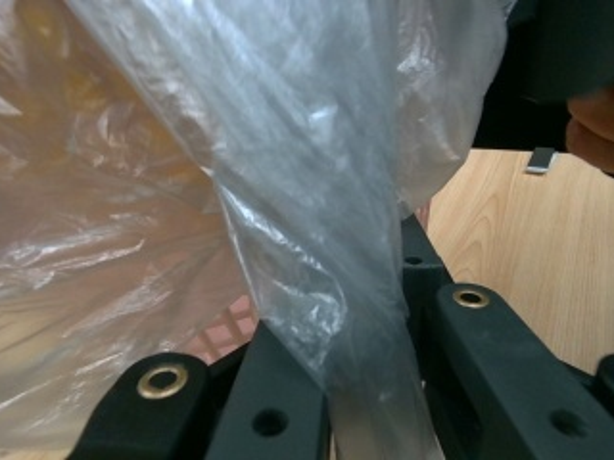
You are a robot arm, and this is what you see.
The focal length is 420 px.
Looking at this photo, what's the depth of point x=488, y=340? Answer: About 62mm
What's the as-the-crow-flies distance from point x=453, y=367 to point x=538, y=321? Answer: About 263mm
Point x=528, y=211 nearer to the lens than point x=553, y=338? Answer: No
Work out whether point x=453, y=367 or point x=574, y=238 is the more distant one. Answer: Point x=574, y=238
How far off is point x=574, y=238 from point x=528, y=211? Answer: About 52mm
